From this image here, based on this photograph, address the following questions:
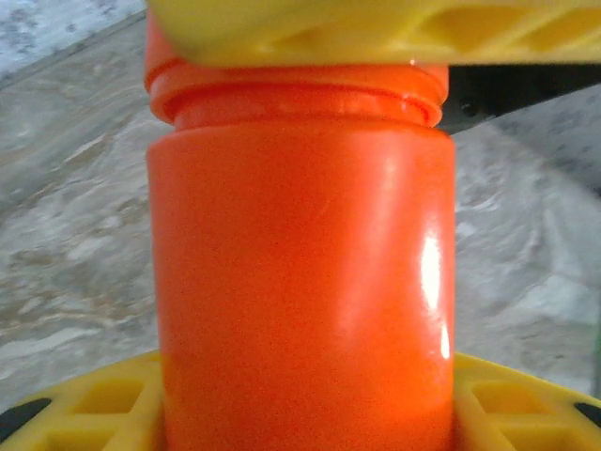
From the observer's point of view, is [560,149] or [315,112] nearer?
[315,112]

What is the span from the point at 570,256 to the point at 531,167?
15.0 centimetres

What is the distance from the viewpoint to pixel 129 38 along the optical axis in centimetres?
47.2

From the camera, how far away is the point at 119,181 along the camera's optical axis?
373 millimetres

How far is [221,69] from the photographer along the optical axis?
0.049 m

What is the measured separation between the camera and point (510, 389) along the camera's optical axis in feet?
0.216

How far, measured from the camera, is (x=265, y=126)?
0.156 ft

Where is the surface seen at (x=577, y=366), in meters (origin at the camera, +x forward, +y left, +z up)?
(0.412, -0.307, -0.159)

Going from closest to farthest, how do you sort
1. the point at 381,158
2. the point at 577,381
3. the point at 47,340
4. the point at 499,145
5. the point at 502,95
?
1. the point at 381,158
2. the point at 502,95
3. the point at 47,340
4. the point at 577,381
5. the point at 499,145

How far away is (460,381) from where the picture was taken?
0.222 feet

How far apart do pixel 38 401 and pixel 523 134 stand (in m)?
0.742

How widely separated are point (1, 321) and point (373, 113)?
35.8 cm

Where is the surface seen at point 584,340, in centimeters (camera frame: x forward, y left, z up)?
(43.2, -33.2, -13.6)

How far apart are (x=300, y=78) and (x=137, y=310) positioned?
1.057 feet

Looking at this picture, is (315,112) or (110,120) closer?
(315,112)

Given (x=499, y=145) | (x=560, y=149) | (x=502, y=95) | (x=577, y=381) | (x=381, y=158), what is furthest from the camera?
(x=560, y=149)

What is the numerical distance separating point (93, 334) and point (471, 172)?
496 millimetres

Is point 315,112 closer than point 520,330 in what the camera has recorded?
Yes

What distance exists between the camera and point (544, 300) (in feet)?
1.464

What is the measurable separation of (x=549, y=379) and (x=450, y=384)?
43.6cm

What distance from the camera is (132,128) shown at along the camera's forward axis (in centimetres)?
40.8

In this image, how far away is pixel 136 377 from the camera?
0.069 m

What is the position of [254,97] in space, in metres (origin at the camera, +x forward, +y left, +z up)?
(0.050, 0.007, 0.017)
